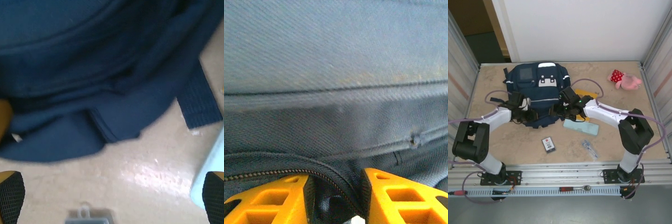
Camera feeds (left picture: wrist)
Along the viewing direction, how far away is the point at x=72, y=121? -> Maybe 16.1 centimetres.
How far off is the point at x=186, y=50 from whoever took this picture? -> It's about 13.5 centimetres away.
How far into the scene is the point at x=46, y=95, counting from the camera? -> I'd estimate 16.9 centimetres.
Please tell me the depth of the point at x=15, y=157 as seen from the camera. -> I'd estimate 17.1 centimetres.
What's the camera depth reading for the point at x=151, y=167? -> Roughly 18.0 centimetres from the viewpoint.
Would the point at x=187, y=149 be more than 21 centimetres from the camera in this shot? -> No
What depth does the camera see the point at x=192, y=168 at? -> The camera is 16.3 centimetres from the point at x=192, y=168.
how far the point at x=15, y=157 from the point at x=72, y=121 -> Best guess: 5.5 centimetres.
